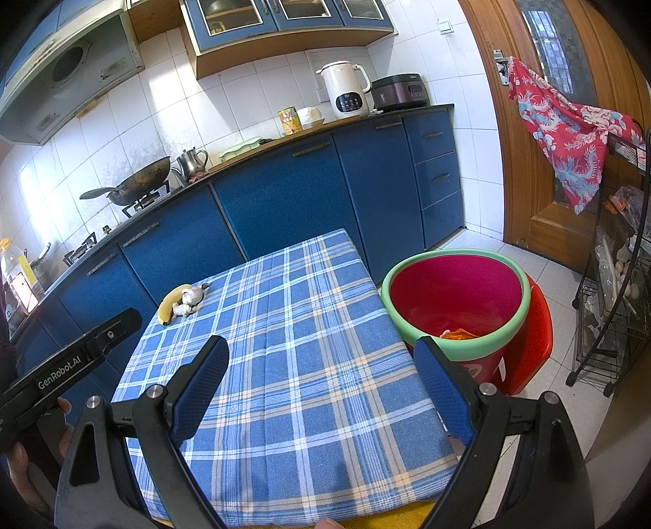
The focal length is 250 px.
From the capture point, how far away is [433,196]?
1.185 metres

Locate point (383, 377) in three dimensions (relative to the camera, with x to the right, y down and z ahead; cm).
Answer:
(6.7, 12.0, 25.6)

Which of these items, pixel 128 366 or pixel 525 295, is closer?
pixel 525 295

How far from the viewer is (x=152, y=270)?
708 mm

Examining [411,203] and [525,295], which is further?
[411,203]

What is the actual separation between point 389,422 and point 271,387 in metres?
0.154

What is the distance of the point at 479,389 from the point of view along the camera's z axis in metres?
0.067

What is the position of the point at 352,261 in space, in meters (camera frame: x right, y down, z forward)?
(0.056, -0.015, 0.476)

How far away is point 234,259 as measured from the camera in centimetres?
84.1

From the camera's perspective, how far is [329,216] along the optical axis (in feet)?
3.125

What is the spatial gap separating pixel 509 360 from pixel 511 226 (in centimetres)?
104.5

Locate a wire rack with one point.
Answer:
(614, 305)

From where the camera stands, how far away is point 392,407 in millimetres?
220

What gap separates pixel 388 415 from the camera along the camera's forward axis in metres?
0.214

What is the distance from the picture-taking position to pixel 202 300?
53.7 centimetres

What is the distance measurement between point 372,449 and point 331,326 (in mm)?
187

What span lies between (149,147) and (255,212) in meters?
0.772

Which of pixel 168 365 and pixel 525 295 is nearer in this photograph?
pixel 525 295
